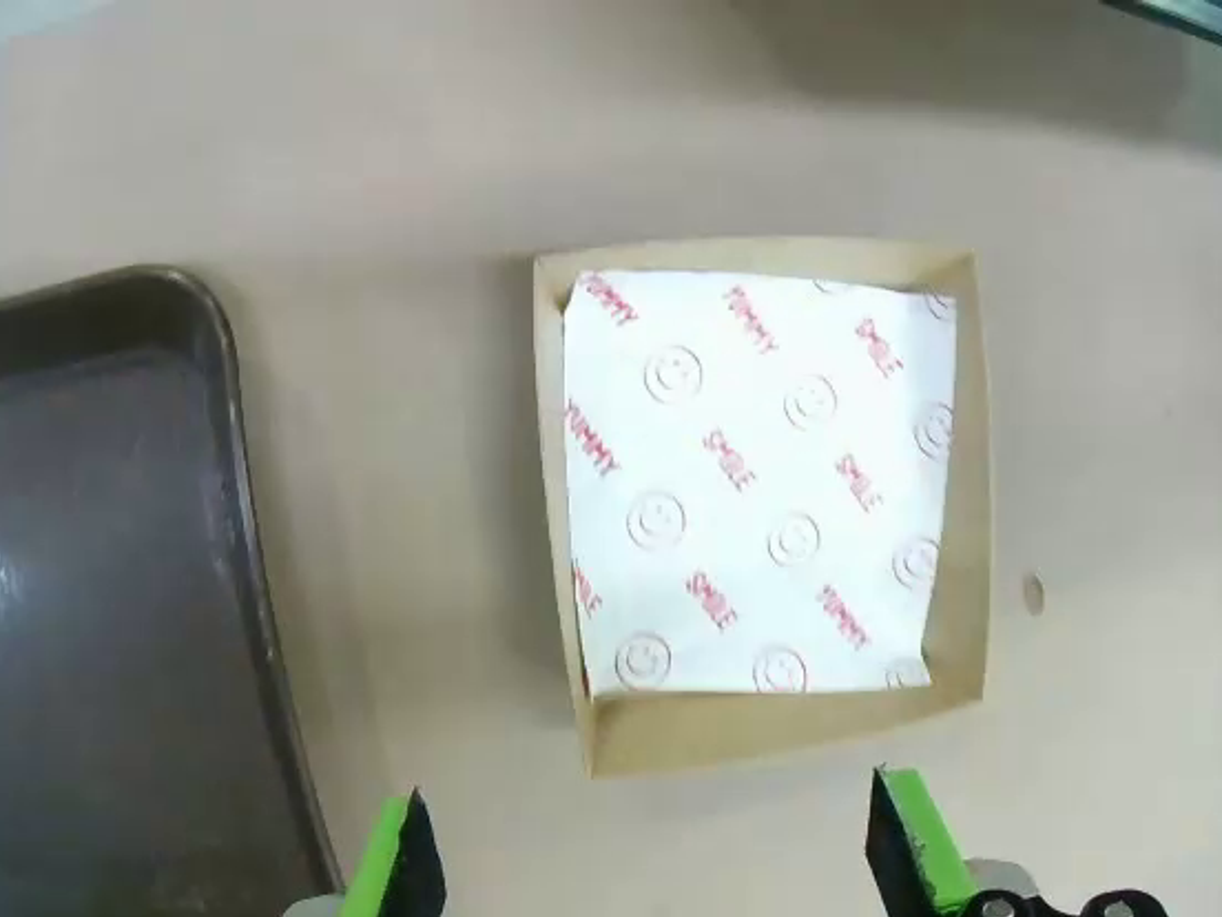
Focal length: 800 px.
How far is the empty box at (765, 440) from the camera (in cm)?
23.3
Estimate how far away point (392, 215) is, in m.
0.213
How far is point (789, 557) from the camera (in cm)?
25.3
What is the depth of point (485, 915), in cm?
25.7
